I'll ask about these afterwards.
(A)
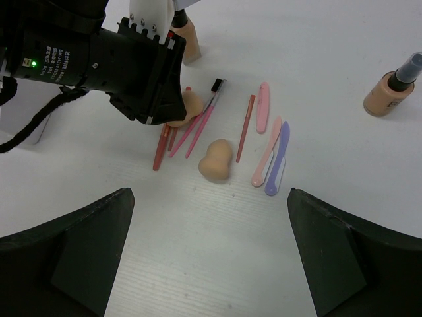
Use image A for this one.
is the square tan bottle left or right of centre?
right

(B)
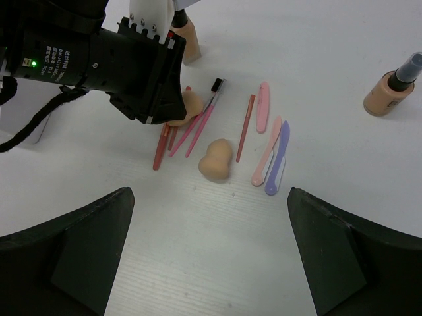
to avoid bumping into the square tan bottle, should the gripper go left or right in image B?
left

